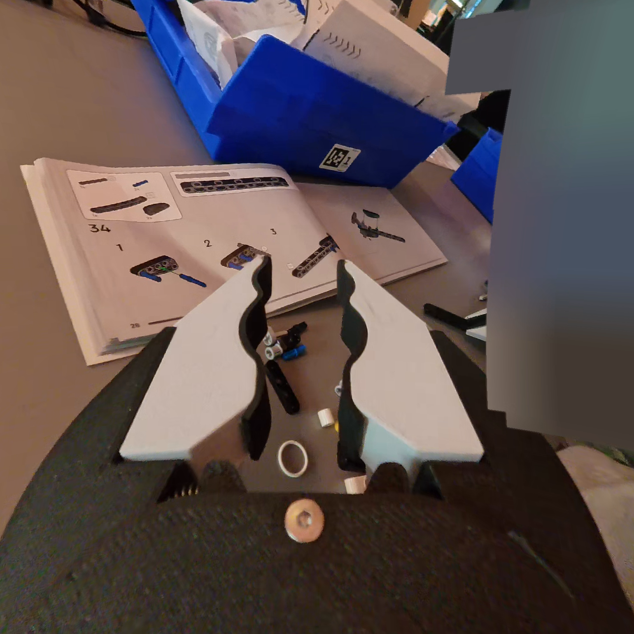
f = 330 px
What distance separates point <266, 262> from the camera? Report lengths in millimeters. 129 millimeters, roughly.
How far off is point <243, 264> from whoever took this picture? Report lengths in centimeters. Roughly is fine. Estimated at 21 centimeters.
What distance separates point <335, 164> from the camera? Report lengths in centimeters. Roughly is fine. Somewhere near 34 centimeters.
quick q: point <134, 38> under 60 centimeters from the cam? yes
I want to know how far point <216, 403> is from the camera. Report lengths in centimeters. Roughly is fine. Roughly 7 centimeters.
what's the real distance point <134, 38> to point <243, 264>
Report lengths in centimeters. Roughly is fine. That's roughly 29 centimeters.
